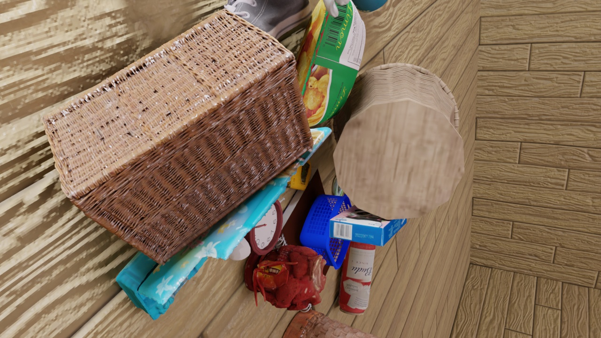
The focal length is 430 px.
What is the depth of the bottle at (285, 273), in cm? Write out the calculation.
Opposite edges: (244, 277), (325, 277)
Actual span ≈ 11.7 cm
Span in pixels = 325 - 244 = 81 px
Depth = focal length · actual span / span in pixels = 430 · 11.7 / 81 = 62.1 cm
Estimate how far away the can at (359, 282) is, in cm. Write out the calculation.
Opposite edges: (360, 243), (352, 313)
Actual span ≈ 15.7 cm
Span in pixels = √((360 - 352)² + (313 - 243)²) = 70 px
Depth = focal length · actual span / span in pixels = 430 · 15.7 / 70 = 96.4 cm
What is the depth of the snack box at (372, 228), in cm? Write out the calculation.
Opposite edges: (330, 219), (397, 232)
Actual span ≈ 11.3 cm
Span in pixels = √((397 - 330)² + (232 - 219)²) = 68 px
Depth = focal length · actual span / span in pixels = 430 · 11.3 / 68 = 71.5 cm
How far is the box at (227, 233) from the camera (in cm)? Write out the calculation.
Opposite edges: (130, 300), (329, 130)
Actual span ≈ 26.9 cm
Span in pixels = √((329 - 130)² + (300 - 130)²) = 262 px
Depth = focal length · actual span / span in pixels = 430 · 26.9 / 262 = 44.1 cm
